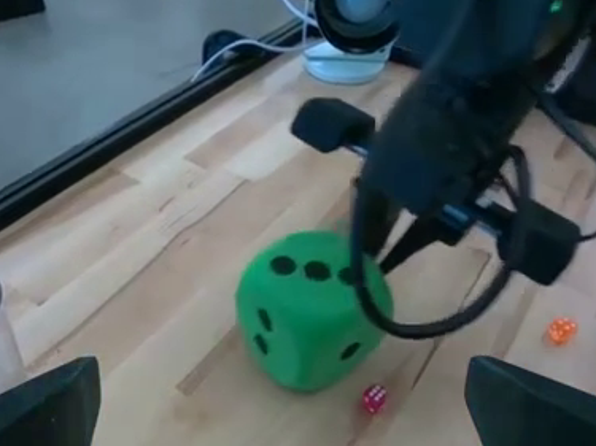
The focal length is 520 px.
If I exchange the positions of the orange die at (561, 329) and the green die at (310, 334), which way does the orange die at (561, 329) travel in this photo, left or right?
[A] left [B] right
[A]
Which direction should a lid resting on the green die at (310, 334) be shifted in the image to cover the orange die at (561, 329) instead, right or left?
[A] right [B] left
[A]
